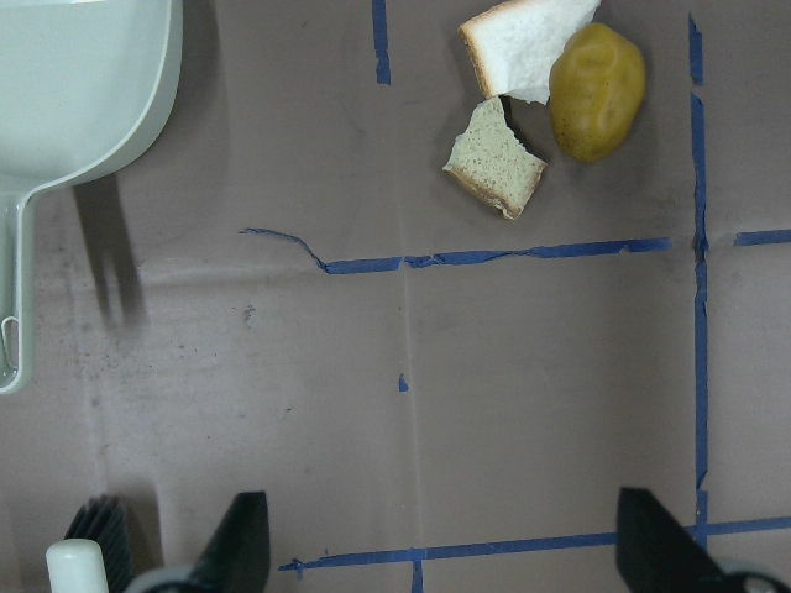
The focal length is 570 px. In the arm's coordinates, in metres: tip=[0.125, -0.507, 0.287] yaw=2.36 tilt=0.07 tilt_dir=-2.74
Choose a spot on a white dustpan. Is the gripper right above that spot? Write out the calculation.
White dustpan: at (89, 68)
Where the gripper would land: (404, 353)
Gap right in the image ~ -0.230 m
Gap up in the image ~ 0.220 m
Image right, in the arm's axes = (cos(yaw), sin(yaw)) = (cos(2.36), sin(2.36)) = (-0.710, 0.704)
Image up, in the arm's axes = (-sin(yaw), cos(yaw)) = (-0.704, -0.710)
Move = gap right * image right + gap up * image up = -0.230 * (-0.710, 0.704) + 0.220 * (-0.704, -0.710) = (0.008, -0.318) m
Goal = tip + move = (0.125, -0.507) + (0.008, -0.318) = (0.133, -0.825) m
Length of the move = sqrt(0.008**2 + (-0.318)**2) = 0.318 m
Lined up (within 0.02 m)? 0.318 >= 0.02, so no
